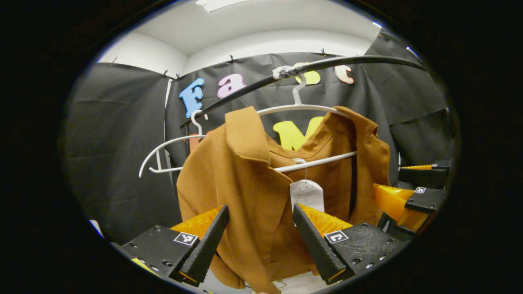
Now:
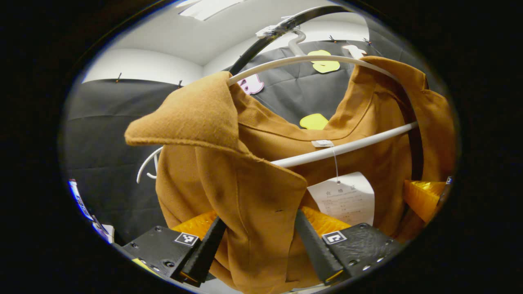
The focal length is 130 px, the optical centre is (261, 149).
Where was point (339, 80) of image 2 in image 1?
[315, 93]
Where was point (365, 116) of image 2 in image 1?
[326, 145]
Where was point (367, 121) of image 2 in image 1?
[326, 148]
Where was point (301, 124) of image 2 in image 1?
[275, 128]
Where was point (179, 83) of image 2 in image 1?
[164, 73]
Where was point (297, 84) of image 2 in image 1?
[277, 91]
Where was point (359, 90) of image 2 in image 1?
[326, 129]
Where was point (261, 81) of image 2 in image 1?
[244, 84]
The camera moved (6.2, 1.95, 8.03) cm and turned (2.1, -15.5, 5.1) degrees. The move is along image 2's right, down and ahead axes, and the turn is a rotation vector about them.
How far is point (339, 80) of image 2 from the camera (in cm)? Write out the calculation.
Match in image 1: (315, 93)
Lens distortion: too large to triangulate
Depth by eye ≈ 51.7 cm
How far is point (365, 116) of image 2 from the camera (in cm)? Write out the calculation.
Match in image 1: (326, 145)
Lens distortion: too large to triangulate
Depth by eye ≈ 8.3 cm
